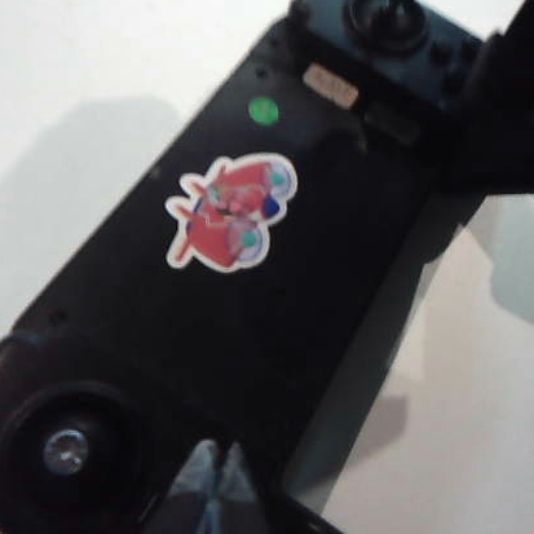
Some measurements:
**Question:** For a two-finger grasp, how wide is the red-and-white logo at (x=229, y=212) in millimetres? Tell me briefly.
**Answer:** Close to 35 mm.

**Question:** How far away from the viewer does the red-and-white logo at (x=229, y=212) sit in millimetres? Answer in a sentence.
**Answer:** It's roughly 179 mm from the lens.

